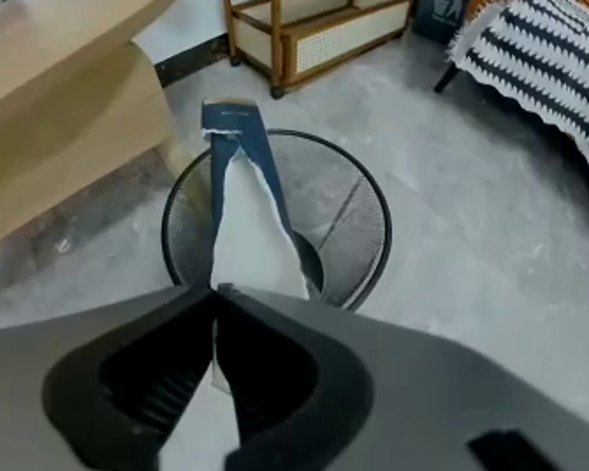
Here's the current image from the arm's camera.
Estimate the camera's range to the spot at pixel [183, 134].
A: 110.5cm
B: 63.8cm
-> B
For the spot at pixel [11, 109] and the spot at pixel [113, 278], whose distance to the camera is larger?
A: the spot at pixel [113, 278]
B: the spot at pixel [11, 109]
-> A
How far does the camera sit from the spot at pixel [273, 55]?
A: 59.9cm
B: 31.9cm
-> A
